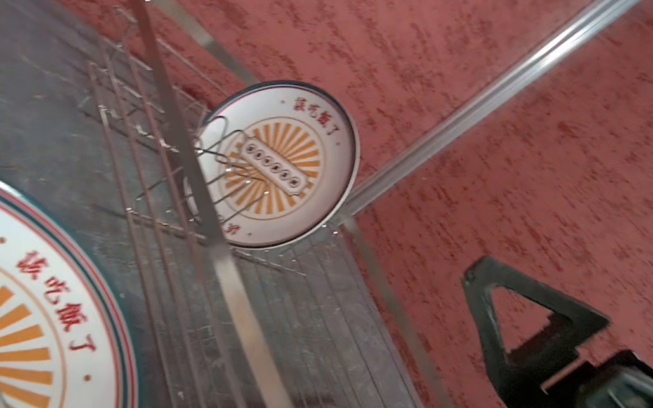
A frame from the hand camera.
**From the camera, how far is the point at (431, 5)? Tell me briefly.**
The estimated depth of the point at (431, 5) from the camera is 72.7cm.

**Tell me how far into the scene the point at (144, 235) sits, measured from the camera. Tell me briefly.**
The point at (144, 235) lies at roughly 34.5cm from the camera.

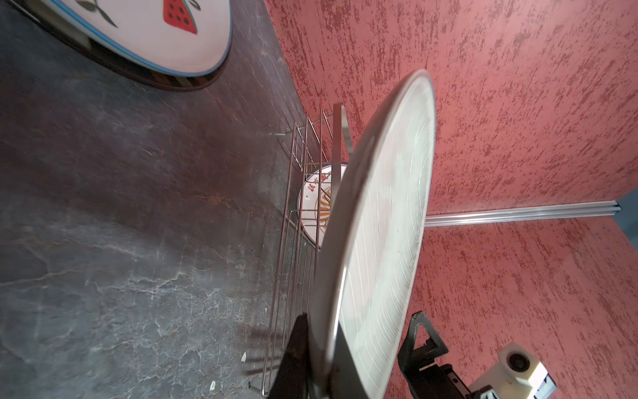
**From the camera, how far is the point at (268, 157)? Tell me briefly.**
The estimated depth of the point at (268, 157) from the camera is 34.9cm.

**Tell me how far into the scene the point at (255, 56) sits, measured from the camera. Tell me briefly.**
The point at (255, 56) lies at roughly 33.9cm from the camera.

